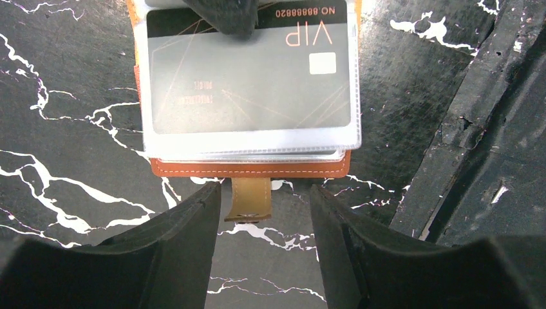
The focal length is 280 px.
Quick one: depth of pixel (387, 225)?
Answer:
~16.5 cm
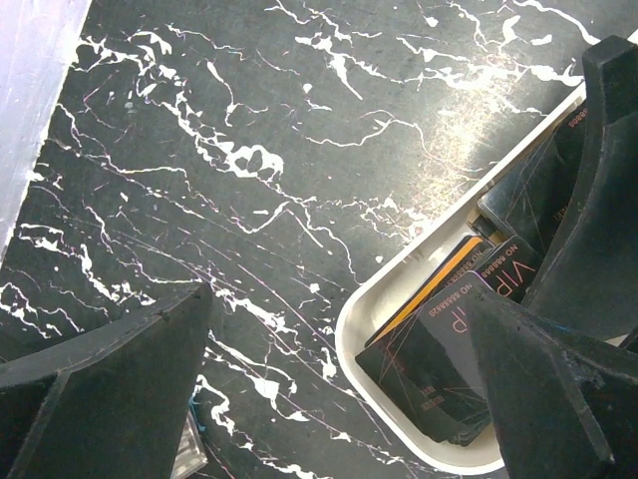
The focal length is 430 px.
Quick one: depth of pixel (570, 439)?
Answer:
~8.0 cm
